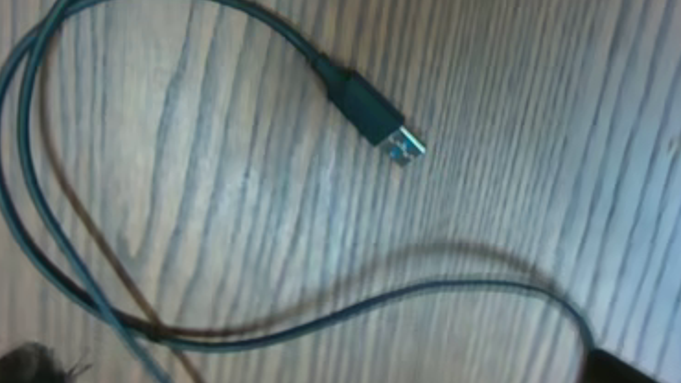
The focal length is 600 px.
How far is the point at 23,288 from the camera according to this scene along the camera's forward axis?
23.3cm

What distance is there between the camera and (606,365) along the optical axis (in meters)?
0.089

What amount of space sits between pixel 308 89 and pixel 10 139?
112 mm

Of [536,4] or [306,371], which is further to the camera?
[306,371]

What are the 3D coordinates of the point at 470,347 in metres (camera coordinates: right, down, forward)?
(0.052, 0.062, 0.245)

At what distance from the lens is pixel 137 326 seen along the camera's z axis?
0.783 feet

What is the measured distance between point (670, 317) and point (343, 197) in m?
0.140

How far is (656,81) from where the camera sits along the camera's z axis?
0.706 ft

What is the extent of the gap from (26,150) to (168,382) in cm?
10.8

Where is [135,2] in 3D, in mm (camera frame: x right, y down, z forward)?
(-71, -66, 202)

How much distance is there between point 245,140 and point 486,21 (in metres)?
0.096

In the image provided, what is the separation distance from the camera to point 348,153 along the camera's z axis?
0.220 meters

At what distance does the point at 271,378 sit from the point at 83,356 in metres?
0.077

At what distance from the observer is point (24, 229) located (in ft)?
0.740

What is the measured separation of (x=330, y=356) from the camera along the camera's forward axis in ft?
0.802

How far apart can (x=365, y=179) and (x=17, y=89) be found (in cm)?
13.1

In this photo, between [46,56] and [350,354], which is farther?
[350,354]

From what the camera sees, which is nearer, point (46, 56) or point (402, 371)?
point (46, 56)

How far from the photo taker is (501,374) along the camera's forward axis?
249 mm

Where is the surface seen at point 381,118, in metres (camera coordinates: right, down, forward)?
(0.015, -0.026, 0.211)

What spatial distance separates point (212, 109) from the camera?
0.214 metres
